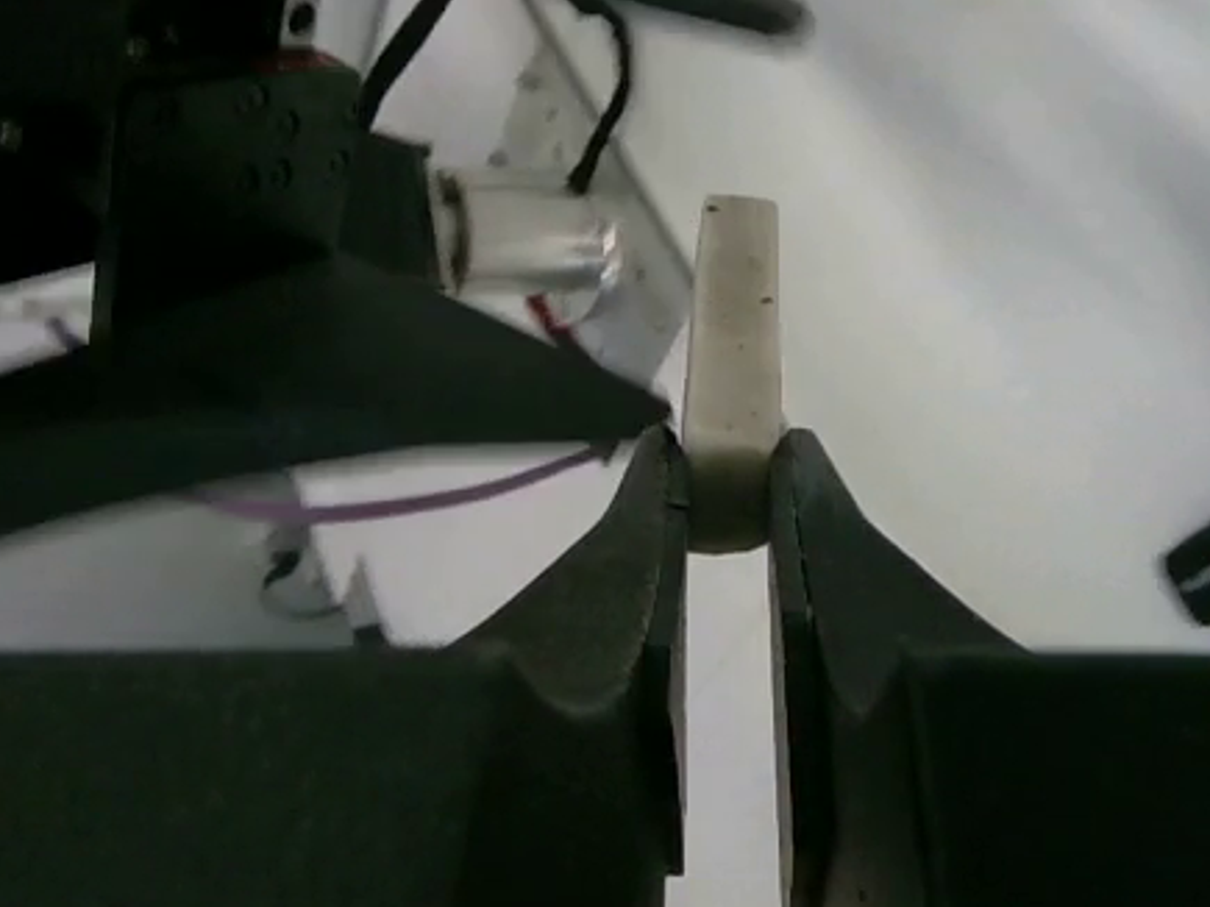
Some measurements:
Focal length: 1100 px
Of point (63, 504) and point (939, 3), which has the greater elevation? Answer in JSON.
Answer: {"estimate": "point (63, 504)"}
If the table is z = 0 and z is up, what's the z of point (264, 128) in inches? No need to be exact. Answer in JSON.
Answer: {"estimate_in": 10}
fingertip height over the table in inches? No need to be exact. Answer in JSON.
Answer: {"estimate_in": 8}
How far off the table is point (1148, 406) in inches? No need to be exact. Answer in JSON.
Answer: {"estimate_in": 0}
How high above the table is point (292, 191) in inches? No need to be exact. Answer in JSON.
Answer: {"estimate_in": 9}
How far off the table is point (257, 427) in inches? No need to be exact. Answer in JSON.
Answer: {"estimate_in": 10}
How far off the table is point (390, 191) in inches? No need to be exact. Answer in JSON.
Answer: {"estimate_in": 5}
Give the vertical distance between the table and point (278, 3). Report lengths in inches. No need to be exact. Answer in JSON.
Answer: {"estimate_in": 10}
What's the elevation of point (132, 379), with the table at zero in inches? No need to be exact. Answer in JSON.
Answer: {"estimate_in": 11}
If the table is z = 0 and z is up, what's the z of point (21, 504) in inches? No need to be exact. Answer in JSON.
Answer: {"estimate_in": 11}
